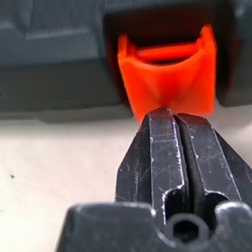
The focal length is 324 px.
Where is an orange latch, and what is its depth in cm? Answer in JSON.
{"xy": [167, 74], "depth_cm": 8.8}
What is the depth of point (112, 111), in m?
0.121
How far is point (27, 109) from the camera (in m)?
0.119
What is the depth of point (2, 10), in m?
0.087
